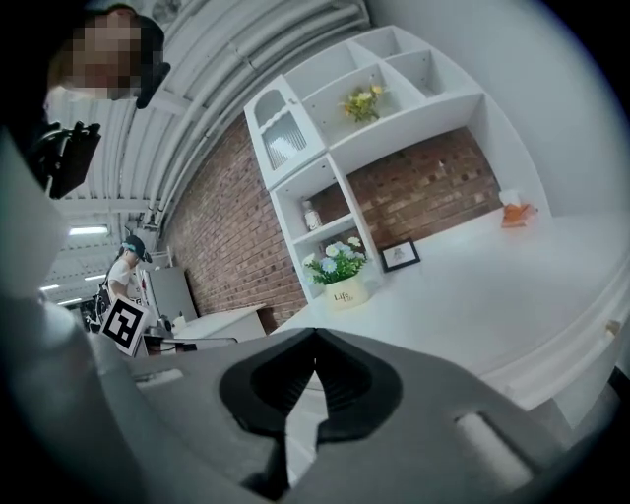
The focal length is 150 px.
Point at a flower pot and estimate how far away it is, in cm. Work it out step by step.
Location: (345, 294)
Opposite edges: (326, 300), (365, 288)
Span in the image = sqrt((365 - 326)^2 + (300 - 288)^2) = 41 px
True span ≈ 11.3 cm
Depth = focal length * true span / span in the image = 150 * 11.3 / 41 = 41.3 cm
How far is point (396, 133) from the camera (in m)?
0.451
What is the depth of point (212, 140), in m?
1.244
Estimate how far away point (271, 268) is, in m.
1.049
